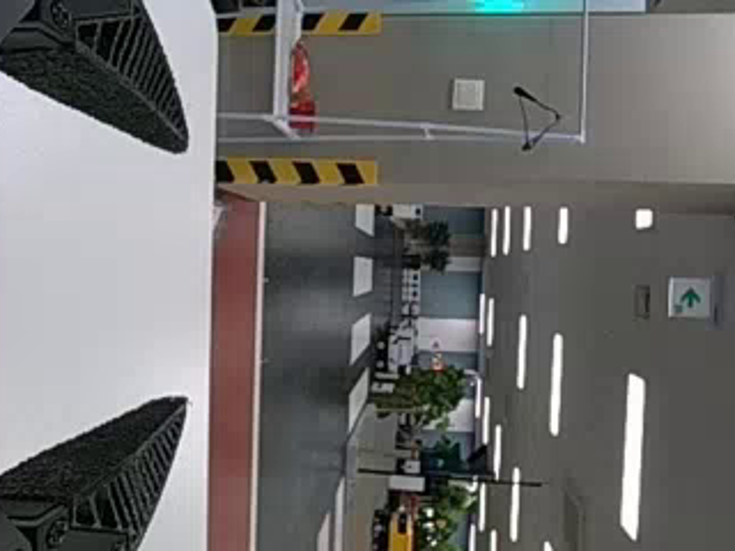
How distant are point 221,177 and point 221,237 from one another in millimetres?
438

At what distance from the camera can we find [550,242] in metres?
6.96

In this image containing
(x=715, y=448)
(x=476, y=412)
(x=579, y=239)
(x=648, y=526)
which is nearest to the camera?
(x=715, y=448)

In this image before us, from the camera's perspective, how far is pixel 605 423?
14.772 feet

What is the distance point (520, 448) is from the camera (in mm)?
8122

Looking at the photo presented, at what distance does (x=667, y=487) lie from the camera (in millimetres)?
3291

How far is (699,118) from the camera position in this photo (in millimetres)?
1907

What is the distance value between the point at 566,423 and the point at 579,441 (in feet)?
1.78

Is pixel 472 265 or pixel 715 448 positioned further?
pixel 472 265

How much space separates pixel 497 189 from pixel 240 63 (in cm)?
124.6

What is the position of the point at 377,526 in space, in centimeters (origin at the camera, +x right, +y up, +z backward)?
(19.0, -449.9, -886.8)

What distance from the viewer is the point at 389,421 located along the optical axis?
9210mm

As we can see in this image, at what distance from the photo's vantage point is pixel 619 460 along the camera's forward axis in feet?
13.58

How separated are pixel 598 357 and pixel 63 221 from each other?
5.19 metres

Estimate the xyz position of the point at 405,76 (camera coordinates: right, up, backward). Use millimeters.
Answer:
(162, 842, -2093)

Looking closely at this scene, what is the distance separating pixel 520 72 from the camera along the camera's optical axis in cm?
202.2

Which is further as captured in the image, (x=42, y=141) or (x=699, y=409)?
(x=699, y=409)

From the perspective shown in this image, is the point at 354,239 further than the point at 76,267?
Yes

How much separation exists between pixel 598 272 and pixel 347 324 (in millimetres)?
3037

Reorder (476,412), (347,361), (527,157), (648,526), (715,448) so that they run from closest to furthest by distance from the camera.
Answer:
1. (527,157)
2. (715,448)
3. (648,526)
4. (347,361)
5. (476,412)

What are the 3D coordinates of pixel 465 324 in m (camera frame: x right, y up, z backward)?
(1.841, -0.929, -9.319)

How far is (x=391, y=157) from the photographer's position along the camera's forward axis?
2095mm

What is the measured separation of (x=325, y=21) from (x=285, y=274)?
2002mm
